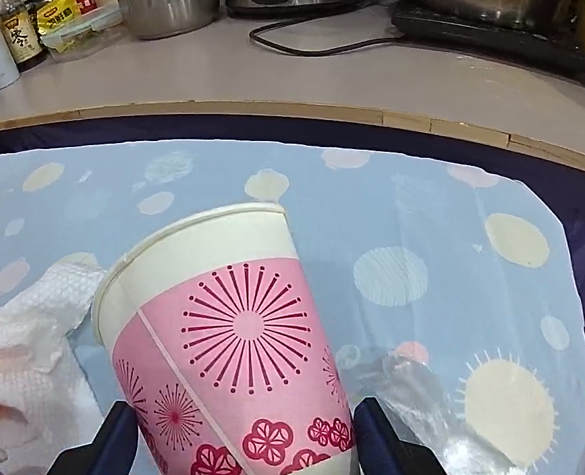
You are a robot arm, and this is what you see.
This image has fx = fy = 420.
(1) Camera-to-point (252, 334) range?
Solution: 10.0 cm
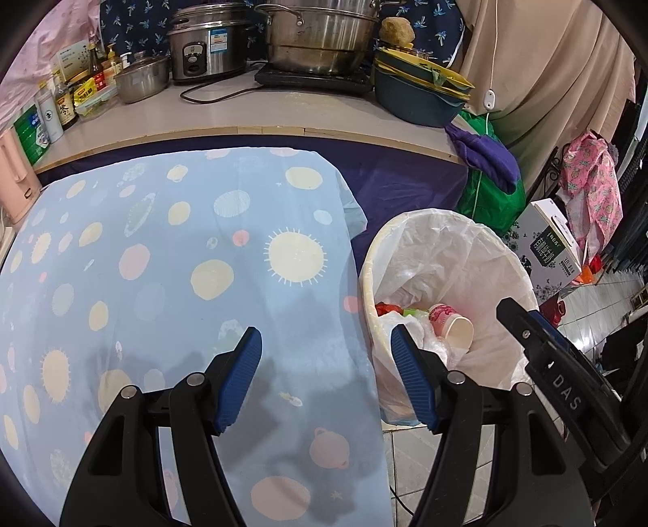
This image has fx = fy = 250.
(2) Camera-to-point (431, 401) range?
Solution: 6.6 cm
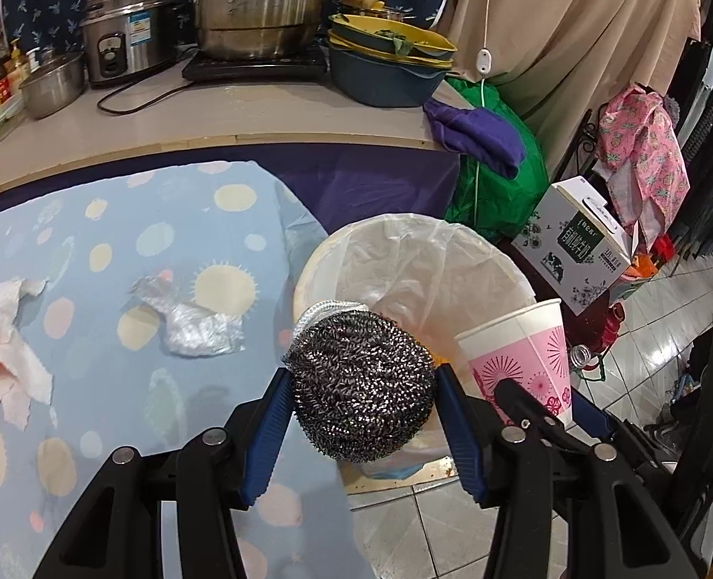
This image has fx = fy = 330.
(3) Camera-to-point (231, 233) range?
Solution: 33.4 cm
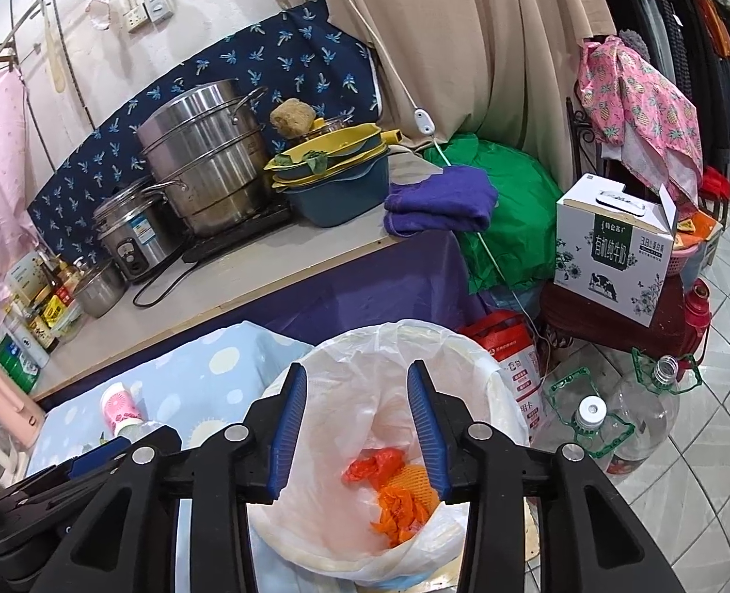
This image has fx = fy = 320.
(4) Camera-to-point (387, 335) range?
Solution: 33.5 cm
